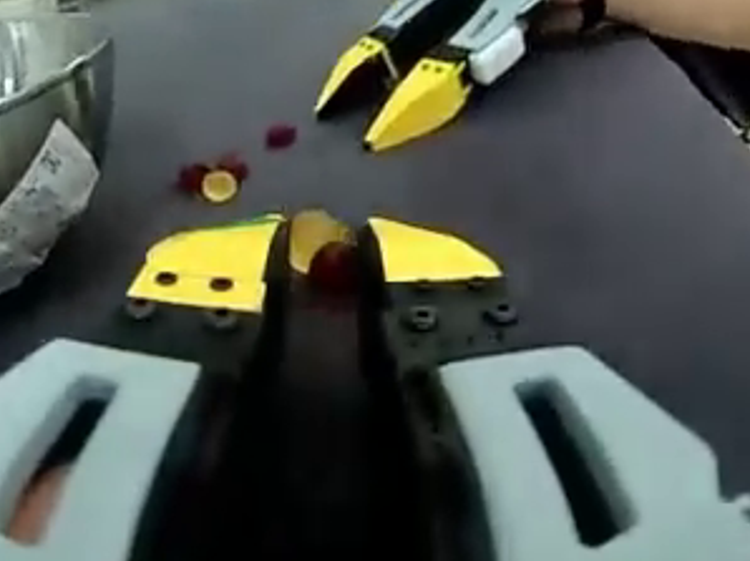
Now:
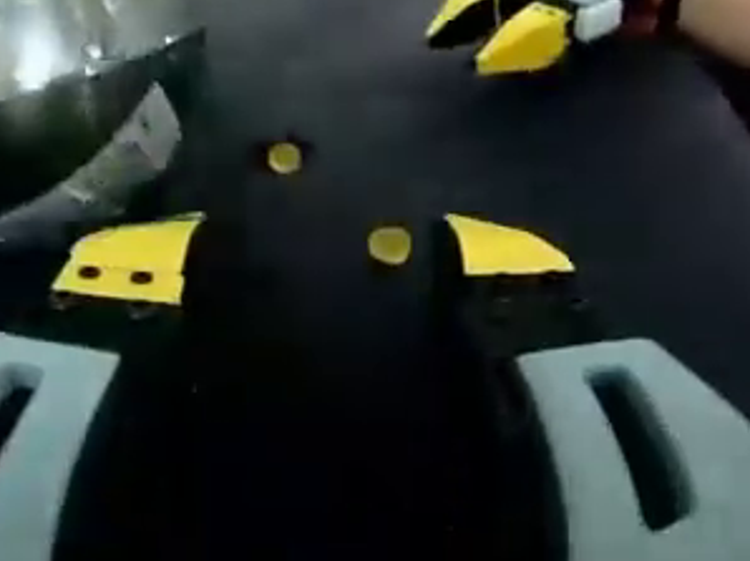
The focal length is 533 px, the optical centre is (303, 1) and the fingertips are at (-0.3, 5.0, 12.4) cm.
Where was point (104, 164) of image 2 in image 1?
[14, 211]
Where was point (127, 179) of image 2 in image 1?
[41, 226]
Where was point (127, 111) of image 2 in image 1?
[34, 151]
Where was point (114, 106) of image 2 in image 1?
[21, 146]
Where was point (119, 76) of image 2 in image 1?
[21, 113]
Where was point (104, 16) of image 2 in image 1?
[10, 46]
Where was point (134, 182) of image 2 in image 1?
[50, 227]
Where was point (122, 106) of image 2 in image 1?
[28, 145]
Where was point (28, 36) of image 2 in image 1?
out of view
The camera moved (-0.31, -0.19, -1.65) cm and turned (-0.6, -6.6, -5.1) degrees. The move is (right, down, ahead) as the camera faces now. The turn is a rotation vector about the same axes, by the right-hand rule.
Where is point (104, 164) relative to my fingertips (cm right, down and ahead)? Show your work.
In image 1: (14, 211)
Lens distortion: too large to triangulate
Estimated depth ≈ 15.1 cm
Right of the camera ≈ -6.2 cm
Down from the camera ≈ 5.0 cm
From the fingertips = (right, down, depth) − fingertips = (-6.2, 5.0, 15.1) − (-0.3, 5.0, 12.4) = (-5.9, 0.0, 2.7) cm
Between the fingers? no
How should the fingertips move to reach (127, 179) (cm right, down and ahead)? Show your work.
In image 1: (41, 226)
Lens distortion: too large to triangulate
Estimated depth ≈ 16.6 cm
Right of the camera ≈ -6.0 cm
Down from the camera ≈ 6.0 cm
From the fingertips = (right, down, depth) − fingertips = (-6.0, 6.0, 16.6) − (-0.3, 5.0, 12.4) = (-5.7, 1.0, 4.2) cm
Between the fingers? no
